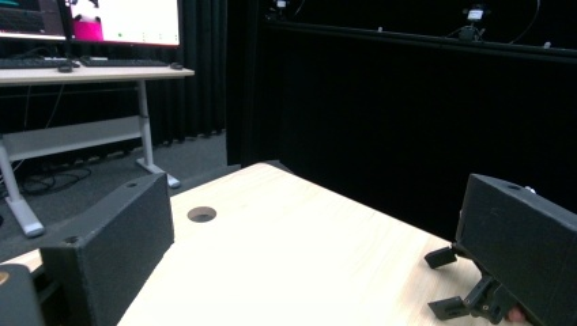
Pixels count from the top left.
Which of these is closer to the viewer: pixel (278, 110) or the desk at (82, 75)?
desk at (82, 75)

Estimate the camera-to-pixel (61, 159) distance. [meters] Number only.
2.01

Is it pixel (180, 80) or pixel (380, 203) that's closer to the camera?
pixel (380, 203)

